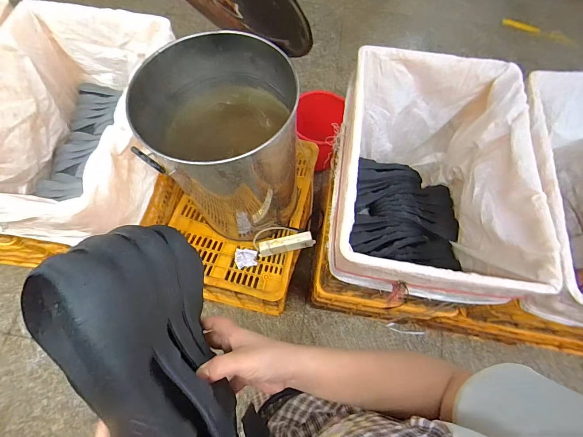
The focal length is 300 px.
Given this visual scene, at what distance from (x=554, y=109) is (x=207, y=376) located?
118.7 cm

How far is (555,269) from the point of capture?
2.068ft

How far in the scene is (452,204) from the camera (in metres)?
1.057

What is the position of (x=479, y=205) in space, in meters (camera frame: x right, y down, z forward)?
(0.511, -0.037, 0.829)

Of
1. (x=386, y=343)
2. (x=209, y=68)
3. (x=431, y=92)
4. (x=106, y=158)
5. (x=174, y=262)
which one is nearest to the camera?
(x=174, y=262)

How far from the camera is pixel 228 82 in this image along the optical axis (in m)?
0.860

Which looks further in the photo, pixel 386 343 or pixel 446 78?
pixel 386 343

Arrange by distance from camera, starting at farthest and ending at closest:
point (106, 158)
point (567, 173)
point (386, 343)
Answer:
point (386, 343), point (567, 173), point (106, 158)

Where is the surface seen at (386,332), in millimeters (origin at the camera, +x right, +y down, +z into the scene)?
(416, 499, 1336)

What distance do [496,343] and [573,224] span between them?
22.59 inches

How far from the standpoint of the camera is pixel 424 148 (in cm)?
121.4

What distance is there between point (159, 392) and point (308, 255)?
4.104 ft

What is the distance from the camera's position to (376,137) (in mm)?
1078

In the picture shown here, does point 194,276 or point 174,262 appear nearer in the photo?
point 174,262

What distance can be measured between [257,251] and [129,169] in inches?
18.47

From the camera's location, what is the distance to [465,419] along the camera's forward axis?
0.880 feet

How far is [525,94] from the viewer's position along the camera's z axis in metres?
0.847

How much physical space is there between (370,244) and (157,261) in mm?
752

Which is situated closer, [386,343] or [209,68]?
[209,68]

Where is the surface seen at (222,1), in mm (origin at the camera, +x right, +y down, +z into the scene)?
(-154, -487, 684)

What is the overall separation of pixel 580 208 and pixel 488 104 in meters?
0.522

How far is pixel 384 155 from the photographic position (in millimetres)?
1109

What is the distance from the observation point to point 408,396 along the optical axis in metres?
0.344
